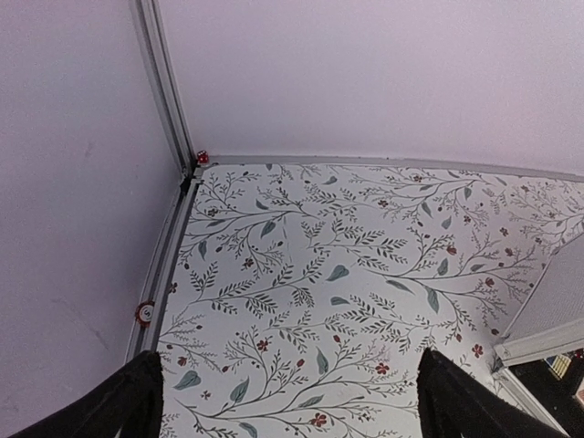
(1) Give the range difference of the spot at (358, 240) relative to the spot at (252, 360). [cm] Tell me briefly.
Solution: Around 10.1 centimetres deeper.
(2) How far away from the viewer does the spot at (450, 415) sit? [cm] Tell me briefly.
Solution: About 7.0 centimetres.
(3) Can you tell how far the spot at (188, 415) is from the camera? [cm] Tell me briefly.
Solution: The camera is 27.8 centimetres from the spot at (188, 415).
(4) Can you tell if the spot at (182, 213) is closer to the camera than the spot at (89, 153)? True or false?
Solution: false
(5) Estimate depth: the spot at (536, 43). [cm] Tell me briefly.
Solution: It's 33.7 centimetres away.
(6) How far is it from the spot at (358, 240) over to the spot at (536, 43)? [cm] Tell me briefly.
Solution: That's roughly 44.1 centimetres.
